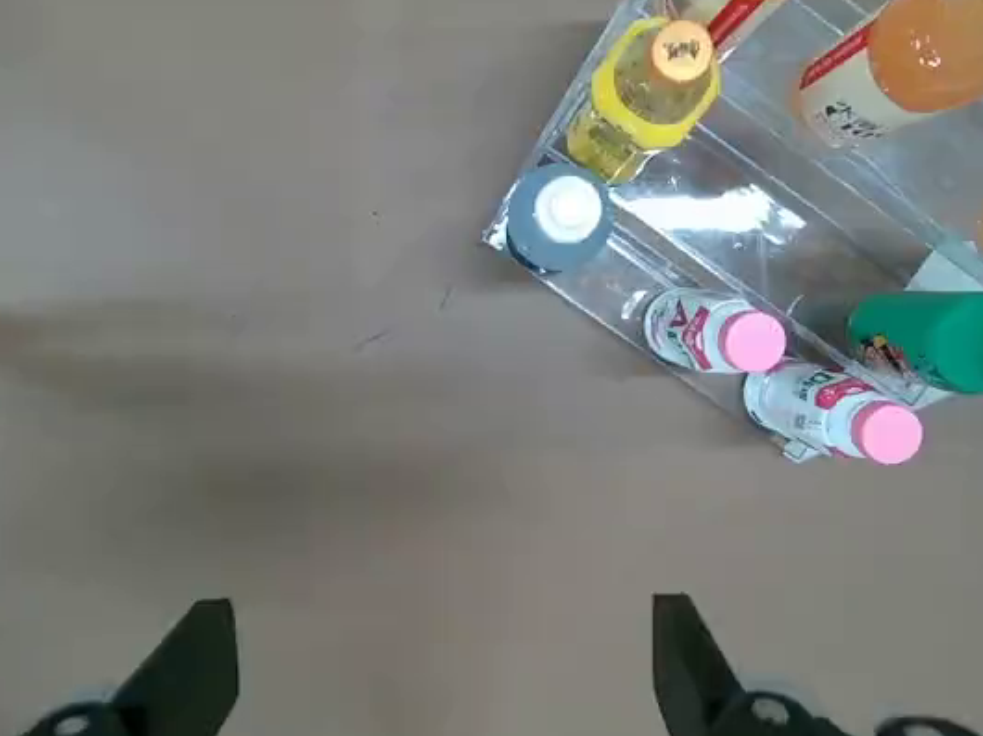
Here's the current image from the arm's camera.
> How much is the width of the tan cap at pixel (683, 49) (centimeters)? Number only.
2.8
